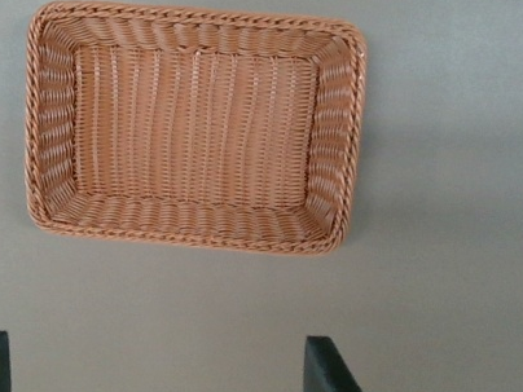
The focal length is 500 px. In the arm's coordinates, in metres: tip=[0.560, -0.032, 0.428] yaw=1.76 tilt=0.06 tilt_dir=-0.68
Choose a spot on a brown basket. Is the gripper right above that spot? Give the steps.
Brown basket: pixel (187, 126)
Going straight down, the gripper lands at: (198, 179)
Offset right in the image ≈ -0.012 m
Offset up in the image ≈ 0.062 m
Image right, in the arm's axes = (cos(yaw), sin(yaw)) = (cos(1.76), sin(1.76)) = (-0.188, 0.982)
Image up, in the arm's axes = (-sin(yaw), cos(yaw)) = (-0.982, -0.188)
Move = offset right × image right + offset up × image up = -0.012 × (-0.188, 0.982) + 0.062 × (-0.982, -0.188) = (-0.059, -0.023) m
New position = tip + move = (0.560, -0.032) + (-0.059, -0.023) = (0.501, -0.055) m
Distance to move = √((-0.059)² + (-0.023)²) = 0.063 m
Lined up (within 0.02 m)? 0.063 ≥ 0.02, so no
